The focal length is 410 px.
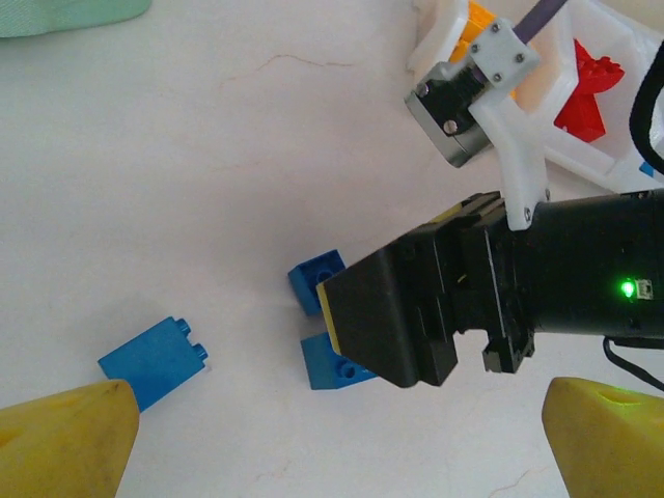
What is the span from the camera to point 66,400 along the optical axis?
0.264 ft

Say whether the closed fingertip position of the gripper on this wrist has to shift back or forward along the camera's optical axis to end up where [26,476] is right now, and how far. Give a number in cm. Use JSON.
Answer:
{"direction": "back", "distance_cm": 3.0}

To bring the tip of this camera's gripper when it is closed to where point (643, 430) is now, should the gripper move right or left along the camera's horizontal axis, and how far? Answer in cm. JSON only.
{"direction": "right", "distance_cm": 4.9}

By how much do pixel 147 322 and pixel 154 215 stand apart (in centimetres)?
6.5

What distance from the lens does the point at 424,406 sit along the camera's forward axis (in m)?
0.285

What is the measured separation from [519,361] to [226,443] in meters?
0.162

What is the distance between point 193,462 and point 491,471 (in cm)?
20.7

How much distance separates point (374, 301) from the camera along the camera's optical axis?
0.162m

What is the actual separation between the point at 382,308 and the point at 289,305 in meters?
0.118

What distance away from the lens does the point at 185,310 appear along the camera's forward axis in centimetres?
23.9

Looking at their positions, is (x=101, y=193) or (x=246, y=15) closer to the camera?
(x=101, y=193)

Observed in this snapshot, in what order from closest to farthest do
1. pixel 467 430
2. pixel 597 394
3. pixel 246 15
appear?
pixel 597 394 → pixel 467 430 → pixel 246 15

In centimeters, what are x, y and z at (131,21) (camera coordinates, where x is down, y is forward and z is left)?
(-15.9, 28.3, 14.1)

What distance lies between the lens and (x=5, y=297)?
0.675 feet

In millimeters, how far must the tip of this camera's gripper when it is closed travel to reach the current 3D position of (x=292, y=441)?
170

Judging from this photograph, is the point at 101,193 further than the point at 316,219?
No

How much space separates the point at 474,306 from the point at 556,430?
6.4cm

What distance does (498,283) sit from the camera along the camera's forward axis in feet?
0.477

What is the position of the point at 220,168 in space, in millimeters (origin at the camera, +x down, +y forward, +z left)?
(-54, 277, 76)

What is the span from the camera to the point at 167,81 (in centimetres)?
28.1

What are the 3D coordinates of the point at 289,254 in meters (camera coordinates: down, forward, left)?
(0.004, 0.278, 0.029)

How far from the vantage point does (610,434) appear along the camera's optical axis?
0.072 metres

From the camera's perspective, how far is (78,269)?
0.731 feet

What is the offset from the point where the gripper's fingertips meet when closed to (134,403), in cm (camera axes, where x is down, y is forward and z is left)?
(0.2, 0.2, 4.8)

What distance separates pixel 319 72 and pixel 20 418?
0.325 metres

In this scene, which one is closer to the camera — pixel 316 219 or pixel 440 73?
pixel 440 73

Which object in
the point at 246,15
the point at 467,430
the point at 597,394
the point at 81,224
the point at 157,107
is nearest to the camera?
the point at 597,394
